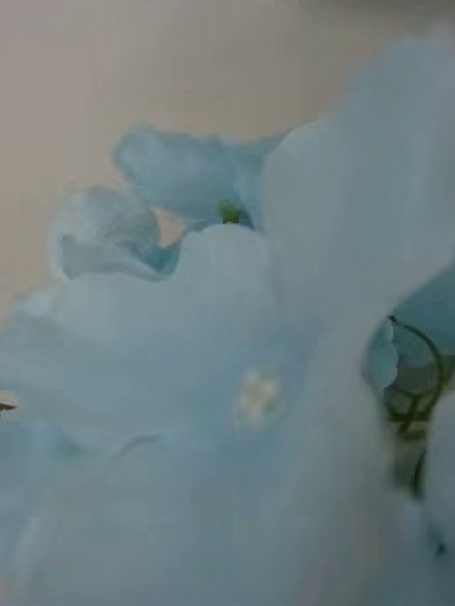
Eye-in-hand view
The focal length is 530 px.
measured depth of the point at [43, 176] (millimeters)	215
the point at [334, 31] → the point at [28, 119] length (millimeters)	128
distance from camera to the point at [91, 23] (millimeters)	233
